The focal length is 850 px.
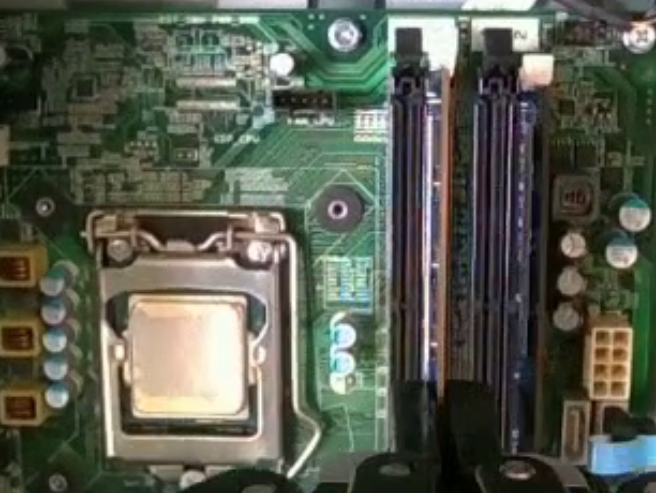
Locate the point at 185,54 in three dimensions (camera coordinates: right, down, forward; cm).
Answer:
(-3.5, -4.8, 21.0)

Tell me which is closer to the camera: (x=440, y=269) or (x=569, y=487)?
(x=569, y=487)

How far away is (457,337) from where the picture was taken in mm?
208

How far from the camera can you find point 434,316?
0.665 ft

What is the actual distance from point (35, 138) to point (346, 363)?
0.10 metres

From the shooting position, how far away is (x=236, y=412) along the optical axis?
0.731ft

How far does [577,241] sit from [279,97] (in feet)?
0.26

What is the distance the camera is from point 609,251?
20.3cm

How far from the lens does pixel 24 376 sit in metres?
0.23

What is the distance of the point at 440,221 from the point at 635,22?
6.8cm

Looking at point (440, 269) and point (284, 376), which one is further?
point (284, 376)

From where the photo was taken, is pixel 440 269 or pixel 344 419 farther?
pixel 344 419

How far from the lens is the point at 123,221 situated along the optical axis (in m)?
0.22

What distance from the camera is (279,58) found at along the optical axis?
7.94 inches

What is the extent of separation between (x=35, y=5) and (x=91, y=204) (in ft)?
0.17

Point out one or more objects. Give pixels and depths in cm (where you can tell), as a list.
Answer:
- green motherboard [221, 129]: 21.2 cm
- memory stick [431, 367]
- processor socket [194, 354]: 22.0 cm

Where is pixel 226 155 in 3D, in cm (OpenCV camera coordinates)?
(-2.5, -2.3, 21.3)

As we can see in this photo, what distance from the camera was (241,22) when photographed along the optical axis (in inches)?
8.15
